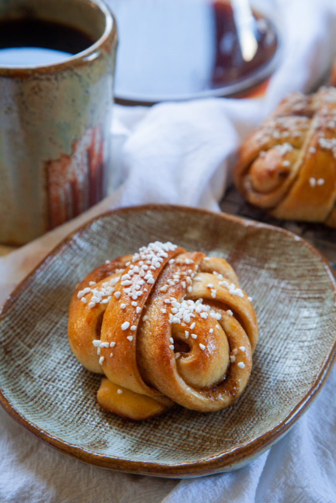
Between the spot at 217,311 and the spot at 121,227, the one that lies farther from the camera is the spot at 121,227.
From the viewpoint of this photo, the golden brown pastry at 163,332 is 39.8cm away.
The distance from the camera to the spot at 211,395 is 40.0cm.
